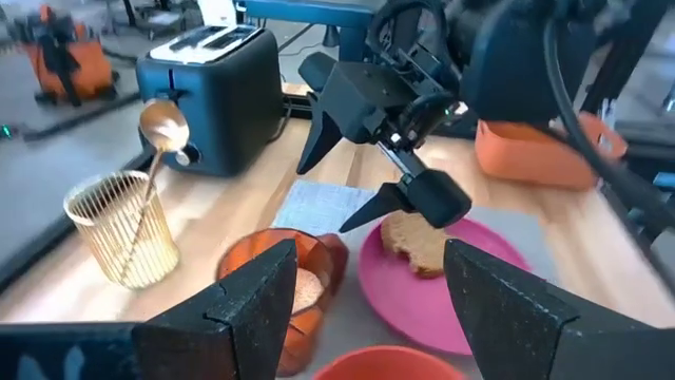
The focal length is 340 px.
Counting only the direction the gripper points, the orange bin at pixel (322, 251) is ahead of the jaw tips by 0.15 m.
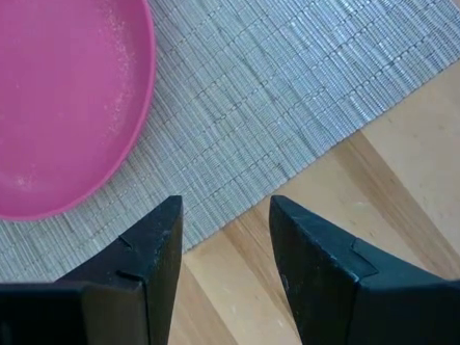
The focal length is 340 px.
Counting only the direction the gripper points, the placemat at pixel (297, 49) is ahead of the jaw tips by 0.11 m.
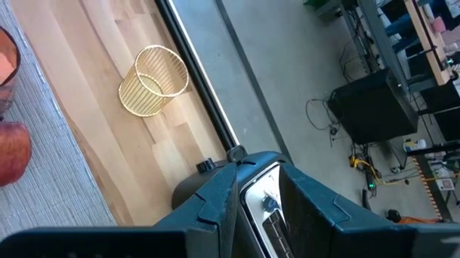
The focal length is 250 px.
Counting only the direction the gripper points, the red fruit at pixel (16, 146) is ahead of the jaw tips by 0.15 m.
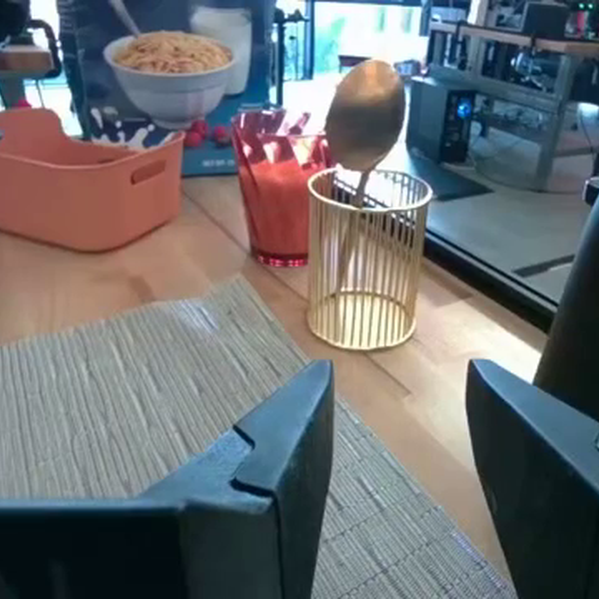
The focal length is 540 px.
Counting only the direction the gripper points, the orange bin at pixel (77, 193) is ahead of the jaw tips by 0.34 m.
